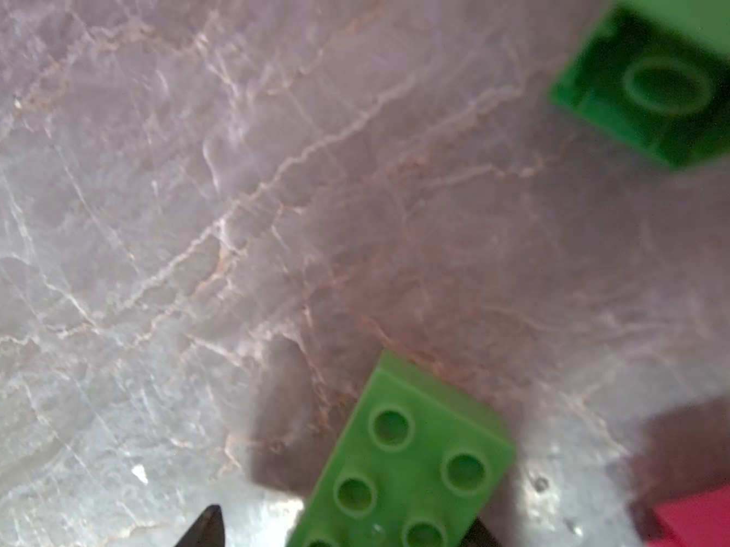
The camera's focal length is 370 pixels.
**Question:** Moving the center of a region of interest from the tipped green brick seen at [699, 86] over to the long green brick seen at [414, 455], is the horizontal move to the left or right?
**Answer:** left

**Question:** If the long green brick seen at [414, 455] tows the tipped green brick seen at [699, 86] behind it, which way is the pair heading in the image, left or right?
**Answer:** left

**Question:** Treated as a south-up map, would the long green brick seen at [414, 455] lie to the north of the tipped green brick seen at [699, 86]?
**Answer:** yes

